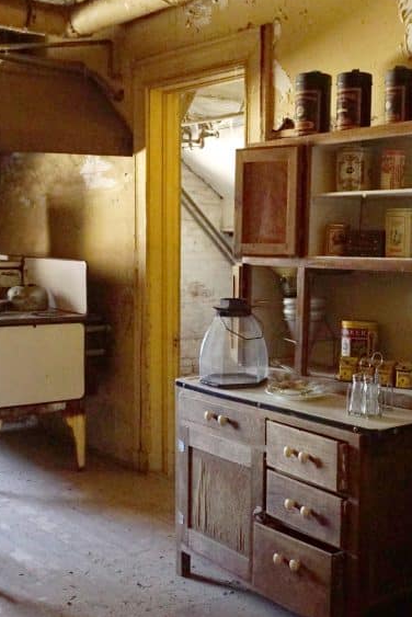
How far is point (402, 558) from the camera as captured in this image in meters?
2.43

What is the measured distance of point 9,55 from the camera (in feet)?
16.5

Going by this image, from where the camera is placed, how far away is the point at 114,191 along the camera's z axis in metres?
4.68

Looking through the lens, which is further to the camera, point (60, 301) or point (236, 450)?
point (60, 301)

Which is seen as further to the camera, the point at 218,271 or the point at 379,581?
the point at 218,271

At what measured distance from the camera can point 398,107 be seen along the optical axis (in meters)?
2.68

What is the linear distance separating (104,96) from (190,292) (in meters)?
2.14

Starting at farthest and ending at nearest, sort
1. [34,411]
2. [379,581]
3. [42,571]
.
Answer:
[34,411] > [42,571] > [379,581]

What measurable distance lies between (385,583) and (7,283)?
10.9 ft

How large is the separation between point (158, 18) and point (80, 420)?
2.24 metres

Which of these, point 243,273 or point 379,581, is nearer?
point 379,581

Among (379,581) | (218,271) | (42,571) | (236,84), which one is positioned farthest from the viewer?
(218,271)

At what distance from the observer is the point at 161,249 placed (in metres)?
4.44

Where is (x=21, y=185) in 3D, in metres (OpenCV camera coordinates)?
(-1.29, -0.86, 5.71)

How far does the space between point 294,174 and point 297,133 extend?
0.59 feet

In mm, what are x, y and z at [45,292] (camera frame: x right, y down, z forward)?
(-968, -97, 4891)

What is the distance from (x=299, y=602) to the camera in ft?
8.14

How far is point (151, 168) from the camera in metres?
4.38

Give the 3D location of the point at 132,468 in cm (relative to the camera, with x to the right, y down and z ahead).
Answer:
(-42, 92, 459)

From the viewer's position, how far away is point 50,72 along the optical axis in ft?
14.9

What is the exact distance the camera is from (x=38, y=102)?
4409mm

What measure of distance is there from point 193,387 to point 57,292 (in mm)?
2185

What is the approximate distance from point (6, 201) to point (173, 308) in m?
2.06
